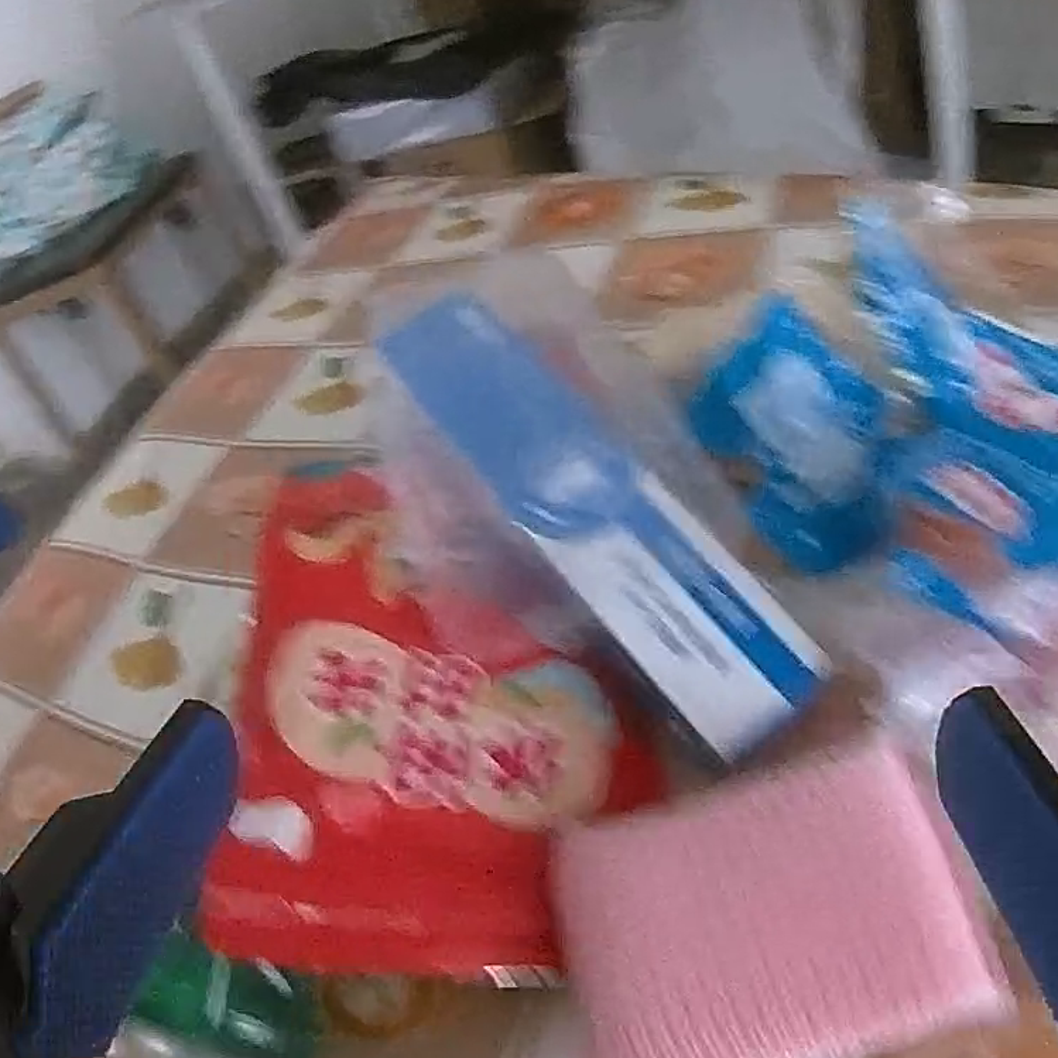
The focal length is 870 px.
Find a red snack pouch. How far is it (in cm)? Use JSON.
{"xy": [406, 780], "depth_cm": 24.0}
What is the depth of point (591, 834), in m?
0.225
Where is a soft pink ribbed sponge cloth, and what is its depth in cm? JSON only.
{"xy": [783, 927], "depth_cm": 19.2}
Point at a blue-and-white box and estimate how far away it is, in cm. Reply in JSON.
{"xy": [664, 589], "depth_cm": 27.1}
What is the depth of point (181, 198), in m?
1.416
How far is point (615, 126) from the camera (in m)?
1.396
